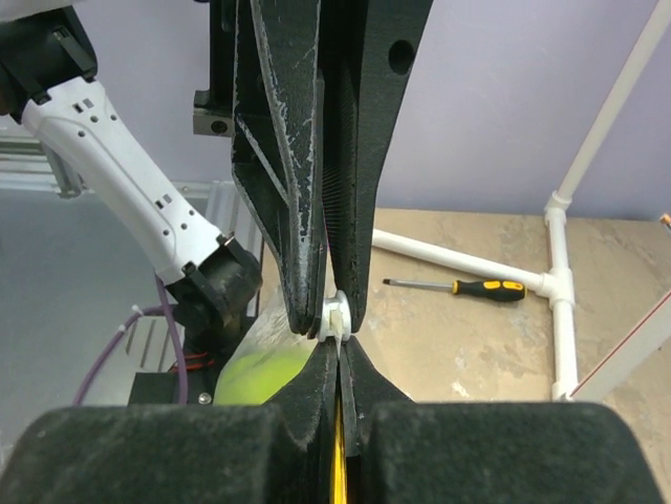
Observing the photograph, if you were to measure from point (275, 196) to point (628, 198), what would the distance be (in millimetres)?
860

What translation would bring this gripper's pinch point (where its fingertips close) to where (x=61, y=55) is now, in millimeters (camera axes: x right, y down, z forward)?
(-235, -196, 244)

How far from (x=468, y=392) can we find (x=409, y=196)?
36.0 centimetres

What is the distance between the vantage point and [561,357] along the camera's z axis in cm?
56.2

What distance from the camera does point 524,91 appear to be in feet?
2.161

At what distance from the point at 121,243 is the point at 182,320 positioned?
241 millimetres

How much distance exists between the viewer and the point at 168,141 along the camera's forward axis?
706 millimetres

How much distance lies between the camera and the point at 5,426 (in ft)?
1.525

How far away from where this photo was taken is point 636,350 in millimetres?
411

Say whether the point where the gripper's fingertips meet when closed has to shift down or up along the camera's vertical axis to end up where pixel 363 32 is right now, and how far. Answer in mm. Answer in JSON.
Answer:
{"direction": "up", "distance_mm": 89}

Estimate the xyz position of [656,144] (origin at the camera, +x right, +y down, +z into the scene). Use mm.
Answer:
(527, -176, 731)

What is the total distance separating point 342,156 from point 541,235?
2.318 ft

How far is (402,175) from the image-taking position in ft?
2.480

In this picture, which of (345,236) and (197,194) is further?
(197,194)

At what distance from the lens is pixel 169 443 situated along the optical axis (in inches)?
1.27

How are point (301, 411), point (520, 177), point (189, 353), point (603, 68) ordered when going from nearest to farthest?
point (301, 411) → point (189, 353) → point (603, 68) → point (520, 177)

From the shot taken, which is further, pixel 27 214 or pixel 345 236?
pixel 27 214

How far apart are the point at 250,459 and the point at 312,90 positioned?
0.111 meters

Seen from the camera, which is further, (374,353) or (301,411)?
(374,353)

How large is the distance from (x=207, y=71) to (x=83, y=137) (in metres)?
0.277

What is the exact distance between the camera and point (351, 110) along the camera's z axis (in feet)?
0.428

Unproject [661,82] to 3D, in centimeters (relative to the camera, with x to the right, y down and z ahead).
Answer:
(47.8, -24.9, 65.4)

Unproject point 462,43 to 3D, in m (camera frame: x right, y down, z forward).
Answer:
(0.171, -0.279, 0.608)

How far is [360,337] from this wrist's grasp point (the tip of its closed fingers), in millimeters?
447

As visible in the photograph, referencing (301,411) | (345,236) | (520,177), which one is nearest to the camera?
(301,411)

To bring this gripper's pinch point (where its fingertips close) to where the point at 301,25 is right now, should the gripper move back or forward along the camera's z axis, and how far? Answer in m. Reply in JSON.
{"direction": "back", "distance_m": 0.027}

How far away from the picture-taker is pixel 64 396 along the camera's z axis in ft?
1.612
